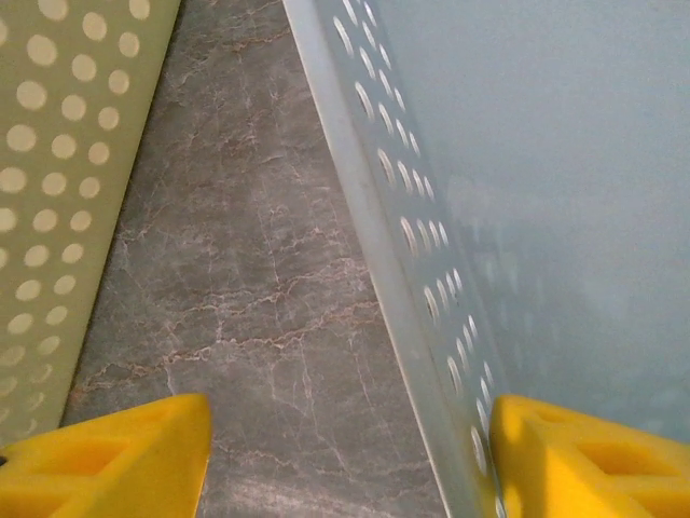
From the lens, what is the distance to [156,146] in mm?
189

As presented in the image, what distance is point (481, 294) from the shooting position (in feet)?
0.482

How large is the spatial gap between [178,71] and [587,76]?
0.161 meters

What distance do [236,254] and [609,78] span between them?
14.9 cm

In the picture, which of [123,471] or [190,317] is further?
[190,317]

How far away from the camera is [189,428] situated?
8.2cm

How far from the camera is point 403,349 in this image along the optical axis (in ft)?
0.239

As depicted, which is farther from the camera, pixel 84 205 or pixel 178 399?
pixel 84 205

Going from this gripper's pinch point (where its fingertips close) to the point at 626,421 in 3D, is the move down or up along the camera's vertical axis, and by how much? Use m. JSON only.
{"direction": "down", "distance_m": 0.019}

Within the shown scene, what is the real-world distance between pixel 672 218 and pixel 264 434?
0.169 m

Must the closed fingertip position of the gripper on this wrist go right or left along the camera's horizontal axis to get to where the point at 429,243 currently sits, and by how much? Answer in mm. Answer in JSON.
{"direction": "right", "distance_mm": 19}

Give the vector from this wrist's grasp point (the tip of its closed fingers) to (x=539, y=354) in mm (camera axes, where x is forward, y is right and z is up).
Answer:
(49, 64, 2)

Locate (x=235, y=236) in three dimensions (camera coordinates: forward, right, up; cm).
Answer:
(17.9, -4.8, 0.8)

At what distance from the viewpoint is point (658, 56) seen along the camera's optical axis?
5.00 inches

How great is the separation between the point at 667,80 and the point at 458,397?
4.68 inches

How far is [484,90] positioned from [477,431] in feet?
0.362

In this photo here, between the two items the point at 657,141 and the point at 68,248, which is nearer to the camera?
the point at 657,141

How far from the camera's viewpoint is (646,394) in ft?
0.436

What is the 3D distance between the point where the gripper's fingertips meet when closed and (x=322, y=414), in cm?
8.3

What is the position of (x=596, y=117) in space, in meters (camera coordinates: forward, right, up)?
(0.133, 0.079, 0.044)

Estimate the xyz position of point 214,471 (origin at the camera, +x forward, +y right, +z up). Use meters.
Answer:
(0.188, -0.061, -0.097)

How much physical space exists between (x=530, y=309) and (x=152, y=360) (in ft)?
0.539

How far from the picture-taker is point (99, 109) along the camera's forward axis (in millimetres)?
164

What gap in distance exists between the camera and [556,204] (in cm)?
13.8

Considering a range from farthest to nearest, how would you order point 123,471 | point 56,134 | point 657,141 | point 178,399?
1. point 56,134
2. point 657,141
3. point 178,399
4. point 123,471

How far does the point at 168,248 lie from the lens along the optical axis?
7.42 inches

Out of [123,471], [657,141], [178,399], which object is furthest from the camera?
[657,141]
